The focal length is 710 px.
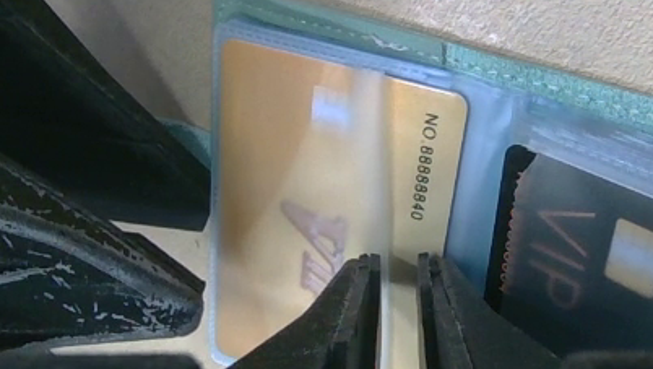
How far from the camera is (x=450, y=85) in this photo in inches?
5.25

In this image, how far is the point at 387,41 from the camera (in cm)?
14.1

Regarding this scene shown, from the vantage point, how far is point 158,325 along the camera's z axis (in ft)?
0.496

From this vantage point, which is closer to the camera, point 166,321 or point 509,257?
point 509,257

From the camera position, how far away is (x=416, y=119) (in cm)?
13.9

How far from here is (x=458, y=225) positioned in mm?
143

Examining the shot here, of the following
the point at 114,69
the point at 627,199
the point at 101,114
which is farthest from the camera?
the point at 114,69

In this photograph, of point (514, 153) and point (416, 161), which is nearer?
point (514, 153)

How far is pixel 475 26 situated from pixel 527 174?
0.031 m

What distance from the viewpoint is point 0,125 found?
0.527ft

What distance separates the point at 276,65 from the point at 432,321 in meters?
0.065

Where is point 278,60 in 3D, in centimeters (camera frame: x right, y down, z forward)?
(-1.0, -2.6, 15.0)

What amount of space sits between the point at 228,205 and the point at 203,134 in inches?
0.85

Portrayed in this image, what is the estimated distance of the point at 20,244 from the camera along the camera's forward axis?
128 millimetres

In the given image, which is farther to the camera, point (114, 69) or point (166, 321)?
point (114, 69)

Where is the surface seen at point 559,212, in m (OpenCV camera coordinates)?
(0.039, 0.005, 0.115)

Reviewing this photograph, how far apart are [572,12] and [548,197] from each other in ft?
0.108

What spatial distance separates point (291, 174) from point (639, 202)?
0.257 ft

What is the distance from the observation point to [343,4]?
145 millimetres

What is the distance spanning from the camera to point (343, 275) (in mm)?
132

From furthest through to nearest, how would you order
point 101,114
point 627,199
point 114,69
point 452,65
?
point 114,69 → point 101,114 → point 452,65 → point 627,199

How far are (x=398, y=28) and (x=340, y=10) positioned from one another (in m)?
0.015

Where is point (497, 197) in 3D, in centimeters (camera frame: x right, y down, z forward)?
(3.1, 0.2, 12.5)
